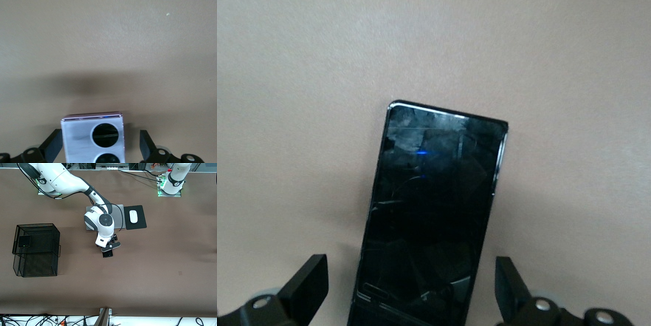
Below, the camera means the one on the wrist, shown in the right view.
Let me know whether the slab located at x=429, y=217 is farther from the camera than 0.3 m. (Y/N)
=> N
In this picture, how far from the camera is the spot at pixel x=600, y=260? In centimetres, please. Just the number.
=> 18.5
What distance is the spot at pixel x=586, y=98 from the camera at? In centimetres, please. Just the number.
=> 17.5
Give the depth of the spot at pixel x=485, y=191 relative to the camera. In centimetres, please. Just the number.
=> 17.2
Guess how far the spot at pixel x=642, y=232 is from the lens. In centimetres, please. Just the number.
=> 18.4
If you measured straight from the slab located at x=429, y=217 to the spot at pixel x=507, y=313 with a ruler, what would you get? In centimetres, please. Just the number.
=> 6.8
